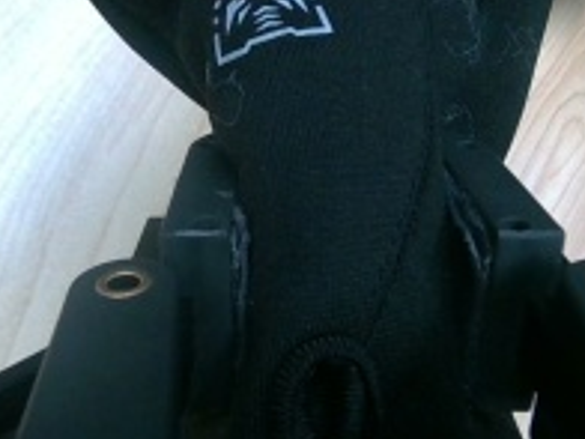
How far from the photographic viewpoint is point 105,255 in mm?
212

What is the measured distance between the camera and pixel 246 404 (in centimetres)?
8.5

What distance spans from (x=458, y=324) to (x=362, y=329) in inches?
0.55

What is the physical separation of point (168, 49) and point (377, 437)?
0.258 ft

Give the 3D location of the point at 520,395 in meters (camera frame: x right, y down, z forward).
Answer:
(0.031, 0.024, 0.090)

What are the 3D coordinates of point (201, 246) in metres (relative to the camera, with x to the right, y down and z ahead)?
(-0.011, 0.003, 0.081)

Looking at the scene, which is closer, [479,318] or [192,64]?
[479,318]

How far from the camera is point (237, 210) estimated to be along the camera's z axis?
0.292 feet

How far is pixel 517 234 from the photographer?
0.264 ft

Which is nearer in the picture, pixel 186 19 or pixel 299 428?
pixel 299 428

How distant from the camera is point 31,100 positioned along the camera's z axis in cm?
22.1

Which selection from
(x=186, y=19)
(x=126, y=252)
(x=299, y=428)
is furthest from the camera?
(x=126, y=252)

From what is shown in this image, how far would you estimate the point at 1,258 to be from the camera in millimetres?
205

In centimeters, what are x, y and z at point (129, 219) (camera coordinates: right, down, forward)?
(-5.5, 0.0, 21.7)

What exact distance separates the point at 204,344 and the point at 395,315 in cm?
2.6

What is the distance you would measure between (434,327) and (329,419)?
1.9 cm

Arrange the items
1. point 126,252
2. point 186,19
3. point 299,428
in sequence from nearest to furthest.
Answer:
point 299,428
point 186,19
point 126,252

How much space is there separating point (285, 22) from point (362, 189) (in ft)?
0.091

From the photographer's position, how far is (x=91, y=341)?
0.219ft

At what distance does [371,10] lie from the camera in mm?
95

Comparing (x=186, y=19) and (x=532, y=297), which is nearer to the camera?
(x=532, y=297)

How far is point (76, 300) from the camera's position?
73mm
